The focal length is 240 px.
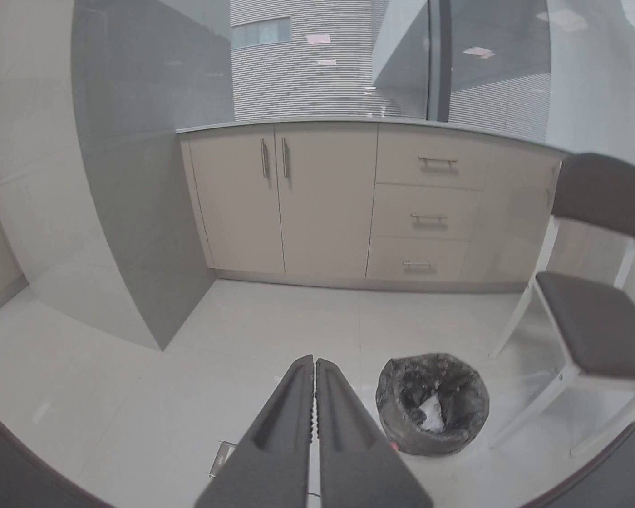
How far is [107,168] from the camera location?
20.10 inches

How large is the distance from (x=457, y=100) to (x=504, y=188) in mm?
658

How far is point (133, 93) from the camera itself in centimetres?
52.9

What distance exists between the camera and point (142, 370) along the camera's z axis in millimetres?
719

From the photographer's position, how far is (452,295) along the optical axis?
1.111 metres

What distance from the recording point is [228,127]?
785mm

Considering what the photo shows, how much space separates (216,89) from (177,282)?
0.995m

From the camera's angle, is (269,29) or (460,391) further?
(269,29)

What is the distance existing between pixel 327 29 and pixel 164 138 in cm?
106.8

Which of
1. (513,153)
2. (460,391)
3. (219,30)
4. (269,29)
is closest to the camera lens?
(460,391)

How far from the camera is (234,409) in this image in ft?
2.129

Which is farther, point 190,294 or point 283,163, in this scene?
point 190,294

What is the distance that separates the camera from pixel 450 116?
43.21 inches

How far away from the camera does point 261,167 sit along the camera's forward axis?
857 millimetres

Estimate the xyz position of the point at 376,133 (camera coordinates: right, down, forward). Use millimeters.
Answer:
(208, -421, 749)

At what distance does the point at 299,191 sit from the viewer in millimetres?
896

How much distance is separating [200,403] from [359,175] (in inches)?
38.28

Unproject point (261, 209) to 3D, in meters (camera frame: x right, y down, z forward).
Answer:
(-0.234, -0.183, 0.951)

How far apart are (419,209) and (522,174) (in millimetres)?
467

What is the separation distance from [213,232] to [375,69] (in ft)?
4.021

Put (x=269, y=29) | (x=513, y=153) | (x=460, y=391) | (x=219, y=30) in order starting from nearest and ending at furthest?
1. (x=460, y=391)
2. (x=513, y=153)
3. (x=219, y=30)
4. (x=269, y=29)

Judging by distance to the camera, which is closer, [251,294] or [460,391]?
[460,391]

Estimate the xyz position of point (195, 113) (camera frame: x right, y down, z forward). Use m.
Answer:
(-0.553, -0.633, 0.880)
